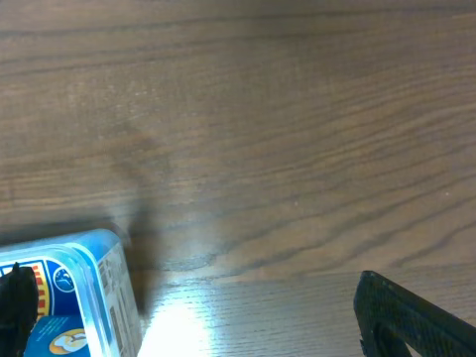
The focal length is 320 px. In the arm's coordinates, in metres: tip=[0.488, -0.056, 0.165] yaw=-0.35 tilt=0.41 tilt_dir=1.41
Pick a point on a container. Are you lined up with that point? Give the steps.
Container: pixel (75, 262)
Spot straight below the gripper: (213, 214)
Offset right in the picture ≈ -0.077 m
Offset up in the picture ≈ -0.016 m
Picture right, in the arm's axes = (cos(yaw), sin(yaw)) = (cos(-0.35), sin(-0.35)) = (0.939, -0.343)
Picture up, in the arm's axes = (-sin(yaw), cos(yaw)) = (0.343, 0.939)
Move = offset right × picture right + offset up × picture up = -0.077 × (0.939, -0.343) + (-0.016) × (0.343, 0.939) = (-0.078, 0.011) m
Goal = tip + move = (0.488, -0.056) + (-0.078, 0.011) = (0.410, -0.045) m
Distance to move = √((-0.078)² + 0.011²) = 0.079 m
Lined up (within 0.02 m)? 0.079 ≥ 0.02, so no
